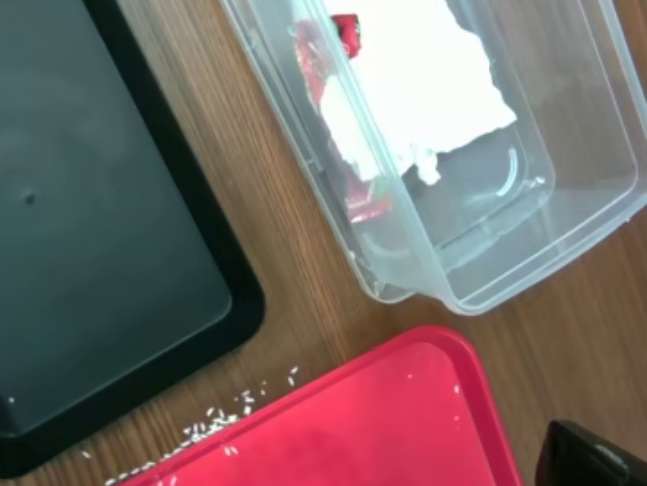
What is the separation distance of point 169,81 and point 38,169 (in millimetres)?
98

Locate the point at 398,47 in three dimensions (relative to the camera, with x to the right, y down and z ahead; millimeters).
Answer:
(50, -134, 406)

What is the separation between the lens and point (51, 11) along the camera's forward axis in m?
0.333

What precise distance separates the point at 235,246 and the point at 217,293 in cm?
3.3

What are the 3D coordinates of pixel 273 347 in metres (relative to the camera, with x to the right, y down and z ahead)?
(-0.035, 0.071, 0.395)

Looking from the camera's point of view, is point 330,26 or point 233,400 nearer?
point 330,26

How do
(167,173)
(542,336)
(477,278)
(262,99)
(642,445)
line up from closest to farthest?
1. (167,173)
2. (262,99)
3. (477,278)
4. (542,336)
5. (642,445)

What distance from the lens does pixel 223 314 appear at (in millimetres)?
378

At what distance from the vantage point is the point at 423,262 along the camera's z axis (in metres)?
0.325

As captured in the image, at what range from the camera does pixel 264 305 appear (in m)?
0.389

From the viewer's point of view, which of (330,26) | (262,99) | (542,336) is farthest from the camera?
(542,336)

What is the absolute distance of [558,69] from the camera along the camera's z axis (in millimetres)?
421

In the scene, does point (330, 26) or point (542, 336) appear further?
point (542, 336)

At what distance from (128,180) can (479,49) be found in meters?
0.271

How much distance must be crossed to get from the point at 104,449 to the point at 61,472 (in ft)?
0.092

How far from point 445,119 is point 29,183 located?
28.2 cm

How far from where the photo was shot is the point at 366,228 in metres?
0.413

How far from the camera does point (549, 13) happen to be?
1.317ft

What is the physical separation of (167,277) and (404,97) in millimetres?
201

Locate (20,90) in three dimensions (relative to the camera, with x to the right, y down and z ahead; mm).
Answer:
(-179, -90, 326)

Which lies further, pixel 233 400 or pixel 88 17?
pixel 233 400

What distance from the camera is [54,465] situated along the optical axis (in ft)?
1.101

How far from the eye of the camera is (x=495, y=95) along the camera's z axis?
1.461 ft
